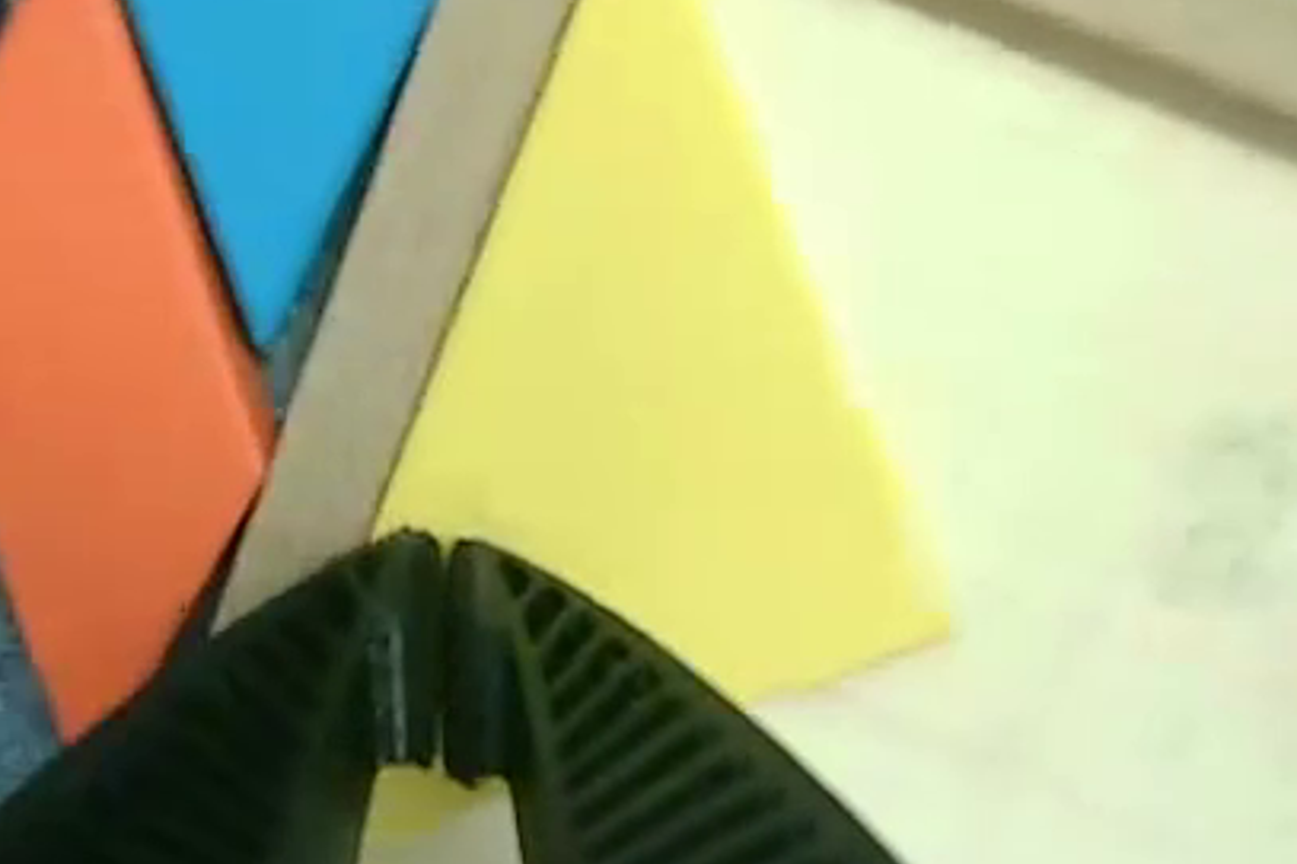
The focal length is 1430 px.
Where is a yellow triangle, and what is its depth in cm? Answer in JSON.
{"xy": [651, 342], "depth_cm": 10.9}
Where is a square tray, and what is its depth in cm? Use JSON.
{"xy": [444, 180], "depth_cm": 10.6}
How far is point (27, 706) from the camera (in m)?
0.128
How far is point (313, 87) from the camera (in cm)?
10.6
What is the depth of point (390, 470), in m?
0.113
